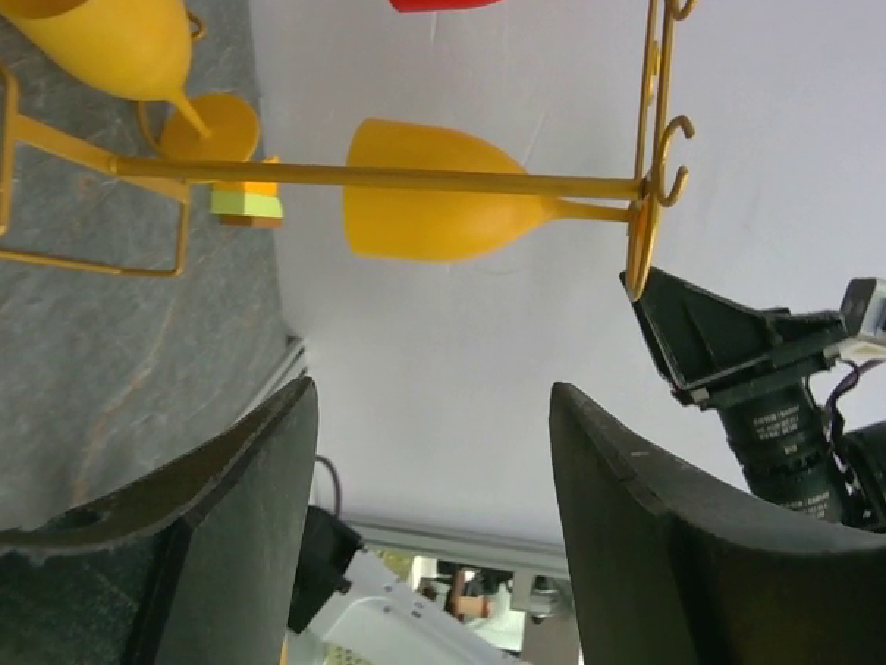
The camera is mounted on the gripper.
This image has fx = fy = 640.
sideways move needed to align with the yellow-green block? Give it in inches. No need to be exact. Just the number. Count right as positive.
-7
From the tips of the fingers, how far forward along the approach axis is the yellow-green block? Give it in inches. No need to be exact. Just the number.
13
